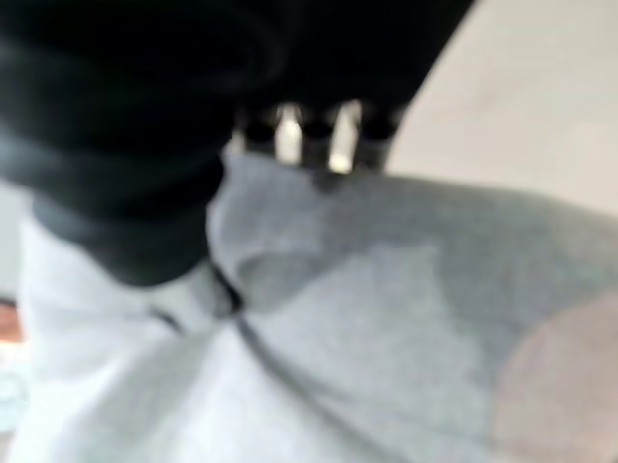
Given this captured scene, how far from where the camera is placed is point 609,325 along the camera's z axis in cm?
7.5

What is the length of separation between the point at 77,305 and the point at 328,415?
79 mm

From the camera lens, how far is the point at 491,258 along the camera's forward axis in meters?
0.088

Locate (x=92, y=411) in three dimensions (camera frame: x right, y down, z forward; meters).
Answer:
(-0.062, 0.050, 0.093)

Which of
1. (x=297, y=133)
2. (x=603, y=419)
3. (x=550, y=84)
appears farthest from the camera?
(x=550, y=84)

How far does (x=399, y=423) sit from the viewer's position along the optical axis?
7.6cm

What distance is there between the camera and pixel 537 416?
7.4 centimetres

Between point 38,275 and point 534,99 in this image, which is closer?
point 38,275

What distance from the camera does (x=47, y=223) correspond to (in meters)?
0.063

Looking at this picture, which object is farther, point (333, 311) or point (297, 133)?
point (297, 133)

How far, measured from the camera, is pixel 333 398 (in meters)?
0.080

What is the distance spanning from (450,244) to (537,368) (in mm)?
38

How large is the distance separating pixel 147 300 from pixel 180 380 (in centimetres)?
2.7

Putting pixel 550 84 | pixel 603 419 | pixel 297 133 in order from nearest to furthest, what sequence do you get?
pixel 603 419
pixel 297 133
pixel 550 84

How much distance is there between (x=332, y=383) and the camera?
0.266 feet

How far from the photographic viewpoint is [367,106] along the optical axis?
0.102 metres

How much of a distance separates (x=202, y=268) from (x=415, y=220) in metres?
0.067

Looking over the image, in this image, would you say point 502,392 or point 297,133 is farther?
point 297,133

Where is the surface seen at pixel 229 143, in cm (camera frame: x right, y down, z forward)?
(-1.4, -2.1, 6.4)

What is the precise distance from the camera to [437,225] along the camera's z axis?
95mm

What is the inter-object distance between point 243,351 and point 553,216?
100 mm

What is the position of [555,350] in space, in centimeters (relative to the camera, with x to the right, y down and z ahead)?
(6.6, 2.6, 7.7)

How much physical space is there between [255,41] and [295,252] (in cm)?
6.1
